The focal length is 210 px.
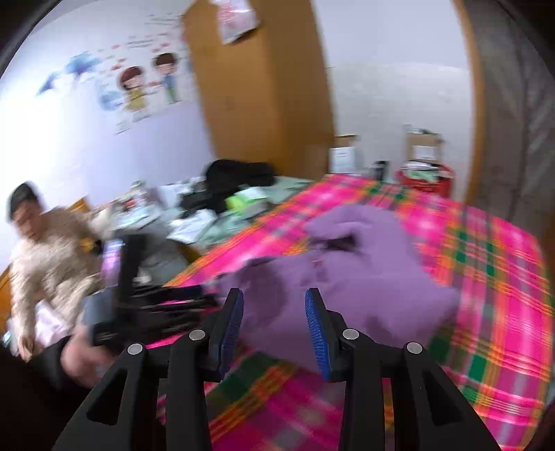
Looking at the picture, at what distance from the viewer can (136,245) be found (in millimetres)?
160

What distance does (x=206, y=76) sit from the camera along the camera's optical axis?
1122 millimetres

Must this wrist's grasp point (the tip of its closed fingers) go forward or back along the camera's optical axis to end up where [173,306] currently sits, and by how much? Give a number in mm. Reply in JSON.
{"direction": "forward", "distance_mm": 72}

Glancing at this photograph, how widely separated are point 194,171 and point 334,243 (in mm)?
1574

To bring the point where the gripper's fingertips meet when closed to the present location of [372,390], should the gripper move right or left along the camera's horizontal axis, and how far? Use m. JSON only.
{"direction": "right", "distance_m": 0.028}

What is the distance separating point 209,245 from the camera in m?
0.706

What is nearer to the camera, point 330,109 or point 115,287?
point 115,287

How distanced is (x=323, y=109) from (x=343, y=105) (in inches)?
6.50

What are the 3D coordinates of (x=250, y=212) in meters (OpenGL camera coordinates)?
(-0.101, 0.099, -0.805)

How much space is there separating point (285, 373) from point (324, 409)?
0.069 meters

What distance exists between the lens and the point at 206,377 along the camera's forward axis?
0.205 feet

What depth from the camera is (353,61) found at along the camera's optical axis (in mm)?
942

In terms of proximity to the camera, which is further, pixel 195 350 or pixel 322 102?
pixel 322 102

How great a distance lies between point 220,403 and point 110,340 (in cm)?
15.5

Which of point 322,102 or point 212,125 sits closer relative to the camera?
point 322,102

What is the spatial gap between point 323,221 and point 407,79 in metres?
1.192

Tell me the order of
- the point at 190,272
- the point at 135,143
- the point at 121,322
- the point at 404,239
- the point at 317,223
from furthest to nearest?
the point at 135,143 → the point at 190,272 → the point at 317,223 → the point at 404,239 → the point at 121,322

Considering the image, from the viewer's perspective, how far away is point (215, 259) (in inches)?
17.44

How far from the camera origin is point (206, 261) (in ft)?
1.449

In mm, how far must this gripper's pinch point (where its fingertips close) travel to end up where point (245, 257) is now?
311

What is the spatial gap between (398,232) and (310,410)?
0.831ft

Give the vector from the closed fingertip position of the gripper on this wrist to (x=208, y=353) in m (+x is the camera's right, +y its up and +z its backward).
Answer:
(-0.026, -0.006, 0.061)

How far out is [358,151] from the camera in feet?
4.319

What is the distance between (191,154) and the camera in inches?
59.56

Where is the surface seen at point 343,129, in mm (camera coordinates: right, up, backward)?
(465, 775, -1326)

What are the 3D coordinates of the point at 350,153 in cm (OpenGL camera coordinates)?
(47.9, 55.5, -126.6)

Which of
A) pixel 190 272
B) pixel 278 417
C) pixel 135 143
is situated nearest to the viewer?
pixel 278 417
